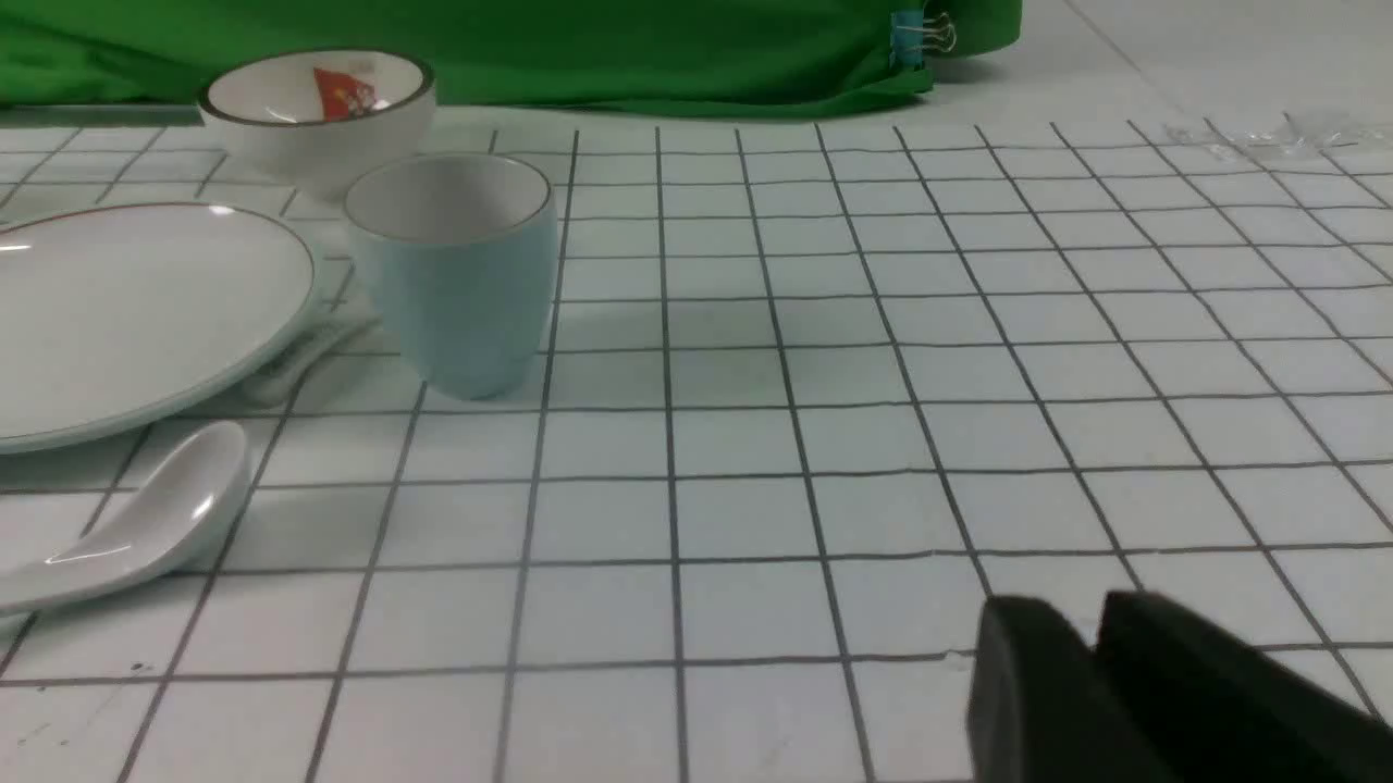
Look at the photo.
Relative to the camera, where is the cup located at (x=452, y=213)? Axes are x forward, y left, z up; units are inches.
[14.8, 4.0, 2.9]
